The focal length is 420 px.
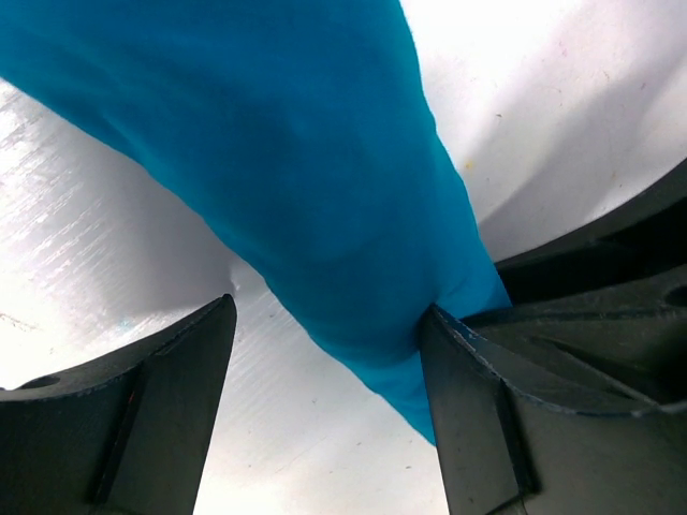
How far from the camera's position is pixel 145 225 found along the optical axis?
133 millimetres

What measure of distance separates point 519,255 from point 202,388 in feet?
0.419

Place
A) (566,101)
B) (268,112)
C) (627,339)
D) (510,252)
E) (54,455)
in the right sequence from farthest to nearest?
(510,252) → (566,101) → (627,339) → (268,112) → (54,455)

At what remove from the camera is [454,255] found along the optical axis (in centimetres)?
14.6

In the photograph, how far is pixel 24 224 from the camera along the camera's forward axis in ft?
0.392

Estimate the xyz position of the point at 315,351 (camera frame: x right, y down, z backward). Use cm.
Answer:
(-1.2, 4.0, -18.4)

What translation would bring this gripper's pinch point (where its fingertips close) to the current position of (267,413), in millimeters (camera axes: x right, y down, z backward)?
(-28, 52, -41)

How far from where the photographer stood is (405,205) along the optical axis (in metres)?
0.129

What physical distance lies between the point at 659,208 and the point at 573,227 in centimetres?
7.6

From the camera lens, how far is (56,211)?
12.1cm

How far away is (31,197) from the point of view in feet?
0.384

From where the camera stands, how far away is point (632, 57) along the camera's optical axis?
0.587 ft

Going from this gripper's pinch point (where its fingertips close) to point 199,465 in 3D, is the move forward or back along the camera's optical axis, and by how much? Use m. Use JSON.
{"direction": "back", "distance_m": 0.033}

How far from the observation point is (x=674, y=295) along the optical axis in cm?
12.1

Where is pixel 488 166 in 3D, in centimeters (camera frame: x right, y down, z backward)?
(6.2, -3.9, -17.5)

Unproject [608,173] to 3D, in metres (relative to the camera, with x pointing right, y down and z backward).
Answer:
(0.132, -0.043, -0.206)

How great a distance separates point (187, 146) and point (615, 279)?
6.17 inches

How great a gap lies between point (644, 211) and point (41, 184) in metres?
0.191

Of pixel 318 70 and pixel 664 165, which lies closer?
pixel 318 70

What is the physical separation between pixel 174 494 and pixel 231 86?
0.327 ft

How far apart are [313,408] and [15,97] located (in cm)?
16.2

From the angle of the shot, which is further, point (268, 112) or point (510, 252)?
point (510, 252)

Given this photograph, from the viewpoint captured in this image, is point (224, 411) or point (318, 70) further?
point (224, 411)

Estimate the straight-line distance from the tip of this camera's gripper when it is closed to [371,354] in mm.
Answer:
23

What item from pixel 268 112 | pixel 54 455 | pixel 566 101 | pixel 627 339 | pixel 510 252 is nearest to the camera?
pixel 54 455

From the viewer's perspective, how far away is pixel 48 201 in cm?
11.9

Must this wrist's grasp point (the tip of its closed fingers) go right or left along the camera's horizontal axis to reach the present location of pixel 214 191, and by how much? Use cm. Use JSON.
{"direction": "left", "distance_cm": 2.9}
